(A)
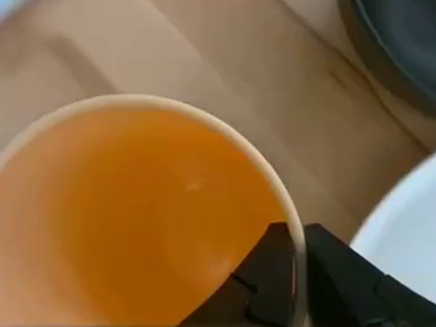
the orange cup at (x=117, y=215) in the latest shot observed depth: 135 mm
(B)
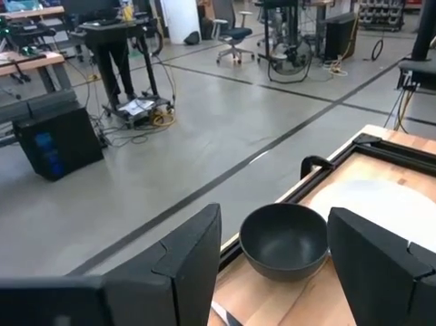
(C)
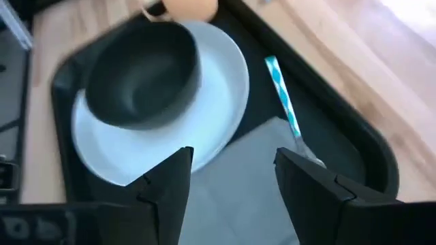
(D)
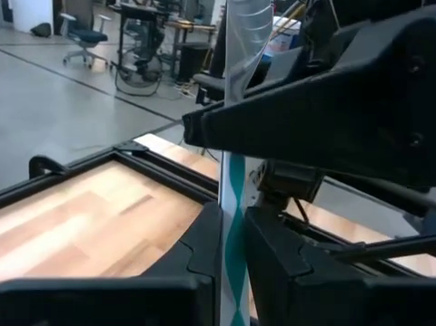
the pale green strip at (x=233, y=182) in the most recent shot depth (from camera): 100 mm
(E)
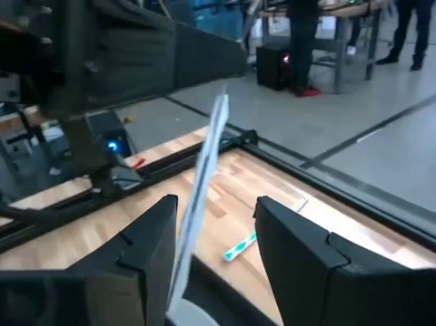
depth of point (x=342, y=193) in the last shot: 595 mm
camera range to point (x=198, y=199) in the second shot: 2034 mm
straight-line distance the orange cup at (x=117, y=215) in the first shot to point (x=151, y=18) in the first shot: 127 mm
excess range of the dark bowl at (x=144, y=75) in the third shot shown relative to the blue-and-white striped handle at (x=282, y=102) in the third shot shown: 44 mm
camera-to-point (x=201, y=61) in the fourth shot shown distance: 4370 mm
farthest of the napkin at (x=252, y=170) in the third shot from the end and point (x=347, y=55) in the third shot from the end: Point (x=347, y=55) in the third shot from the end
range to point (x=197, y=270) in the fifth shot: 475 mm
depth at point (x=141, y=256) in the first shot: 140 mm
